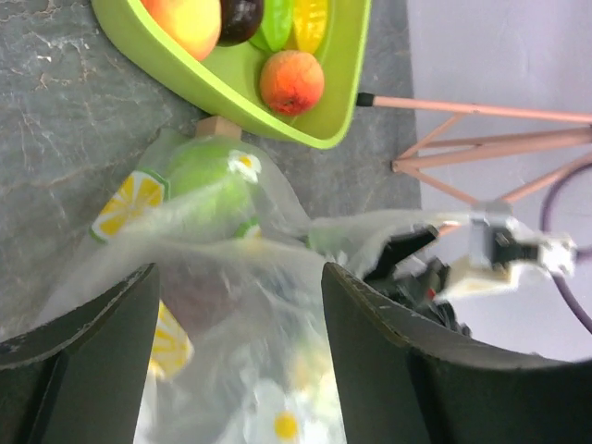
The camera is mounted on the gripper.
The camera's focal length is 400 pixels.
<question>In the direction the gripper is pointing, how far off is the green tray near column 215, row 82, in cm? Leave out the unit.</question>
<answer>17.2</answer>
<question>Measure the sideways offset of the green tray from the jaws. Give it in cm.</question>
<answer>left by 1.8</answer>
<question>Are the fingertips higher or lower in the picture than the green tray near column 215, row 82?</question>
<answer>lower</answer>
